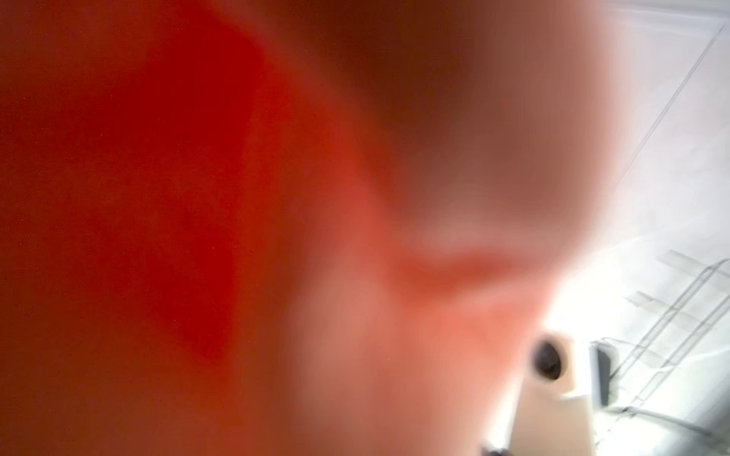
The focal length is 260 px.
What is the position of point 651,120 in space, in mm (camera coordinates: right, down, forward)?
(494, -159, 439)

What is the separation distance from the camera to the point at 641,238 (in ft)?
1.513

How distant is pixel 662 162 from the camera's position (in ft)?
1.460

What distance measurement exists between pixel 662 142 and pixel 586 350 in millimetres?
552

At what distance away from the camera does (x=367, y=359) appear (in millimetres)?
173

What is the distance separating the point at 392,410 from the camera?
0.170m

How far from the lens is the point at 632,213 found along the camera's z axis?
0.461 m

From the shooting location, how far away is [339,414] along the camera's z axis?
0.224ft

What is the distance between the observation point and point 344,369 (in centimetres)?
16.4

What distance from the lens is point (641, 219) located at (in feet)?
1.508

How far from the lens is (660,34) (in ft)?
1.349

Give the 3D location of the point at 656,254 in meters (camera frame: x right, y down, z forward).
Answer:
(0.519, 0.060, 0.452)

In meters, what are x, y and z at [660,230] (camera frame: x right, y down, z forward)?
(0.524, 0.020, 0.450)
